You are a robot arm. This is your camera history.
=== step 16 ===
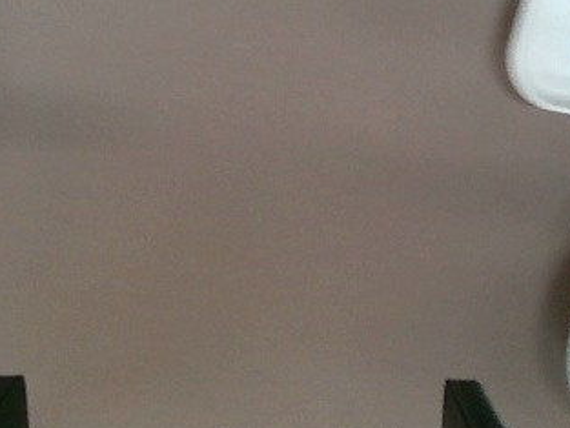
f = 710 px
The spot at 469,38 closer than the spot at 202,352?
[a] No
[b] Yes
b
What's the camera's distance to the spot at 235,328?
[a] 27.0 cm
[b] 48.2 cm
b
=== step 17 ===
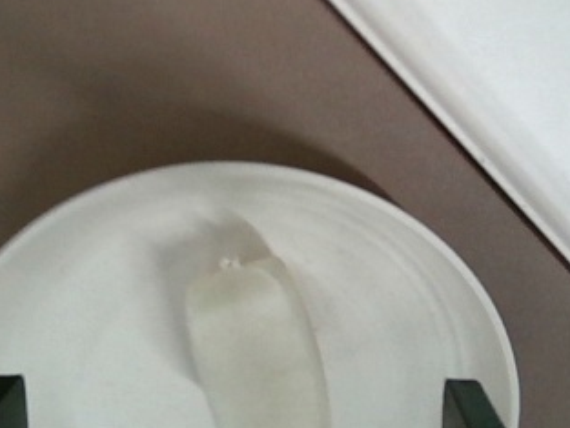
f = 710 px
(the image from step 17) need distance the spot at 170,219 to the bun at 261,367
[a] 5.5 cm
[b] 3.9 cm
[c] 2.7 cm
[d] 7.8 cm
a
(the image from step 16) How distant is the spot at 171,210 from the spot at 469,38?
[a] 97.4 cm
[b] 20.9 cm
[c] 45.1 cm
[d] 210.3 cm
b
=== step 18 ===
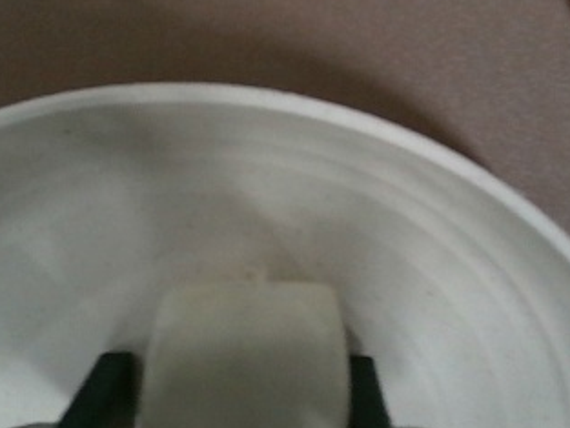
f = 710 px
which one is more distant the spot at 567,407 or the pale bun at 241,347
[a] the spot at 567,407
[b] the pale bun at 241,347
a
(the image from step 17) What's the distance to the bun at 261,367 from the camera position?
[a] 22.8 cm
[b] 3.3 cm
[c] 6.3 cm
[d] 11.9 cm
a
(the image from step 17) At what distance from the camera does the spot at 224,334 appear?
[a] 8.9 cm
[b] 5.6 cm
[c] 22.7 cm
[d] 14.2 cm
c
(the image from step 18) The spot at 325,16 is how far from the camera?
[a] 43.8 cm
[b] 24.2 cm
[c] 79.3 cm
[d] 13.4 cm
d
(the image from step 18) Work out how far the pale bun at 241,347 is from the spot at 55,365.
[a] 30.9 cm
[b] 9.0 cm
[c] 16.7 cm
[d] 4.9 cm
d
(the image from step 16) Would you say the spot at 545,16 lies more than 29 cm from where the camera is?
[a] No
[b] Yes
b
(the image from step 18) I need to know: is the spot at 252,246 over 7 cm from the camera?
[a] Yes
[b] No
a
